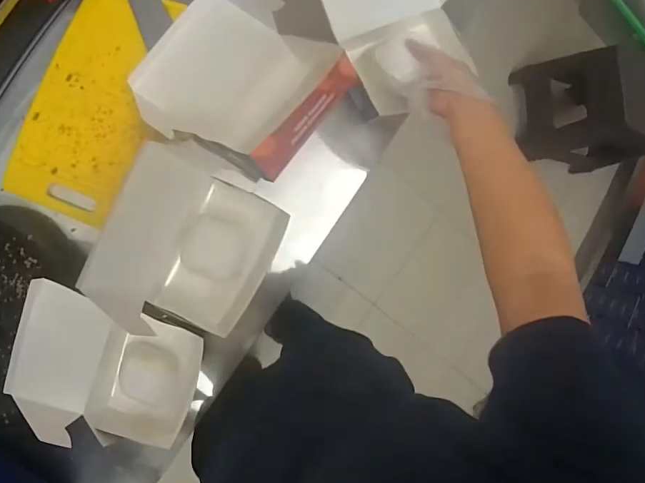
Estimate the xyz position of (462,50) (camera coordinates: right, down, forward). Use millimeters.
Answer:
(209, -284, 581)

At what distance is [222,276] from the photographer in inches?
22.81

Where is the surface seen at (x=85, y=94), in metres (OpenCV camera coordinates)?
(-0.331, -0.221, 0.539)

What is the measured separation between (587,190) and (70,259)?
1761 mm

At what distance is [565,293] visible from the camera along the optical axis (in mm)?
314

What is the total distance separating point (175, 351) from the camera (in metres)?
0.58

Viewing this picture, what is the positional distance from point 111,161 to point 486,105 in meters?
0.48

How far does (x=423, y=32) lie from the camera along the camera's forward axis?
0.61 m

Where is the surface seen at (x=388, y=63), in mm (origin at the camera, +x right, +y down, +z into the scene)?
(90, -236, 545)

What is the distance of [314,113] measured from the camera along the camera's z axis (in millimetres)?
508

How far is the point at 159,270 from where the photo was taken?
515mm

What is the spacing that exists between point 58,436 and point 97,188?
0.34m

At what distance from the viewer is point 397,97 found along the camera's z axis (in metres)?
0.54

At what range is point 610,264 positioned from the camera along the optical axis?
1.38 metres

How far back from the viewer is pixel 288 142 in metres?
0.50
